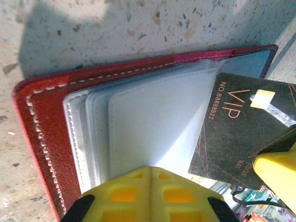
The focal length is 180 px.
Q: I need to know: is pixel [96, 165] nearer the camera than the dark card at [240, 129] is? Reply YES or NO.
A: YES
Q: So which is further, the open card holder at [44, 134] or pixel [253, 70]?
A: pixel [253, 70]
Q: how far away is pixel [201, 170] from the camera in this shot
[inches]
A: 4.9
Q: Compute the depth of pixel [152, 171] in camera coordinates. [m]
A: 0.083
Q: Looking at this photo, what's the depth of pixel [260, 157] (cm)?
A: 11.0
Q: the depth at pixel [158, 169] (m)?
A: 0.085
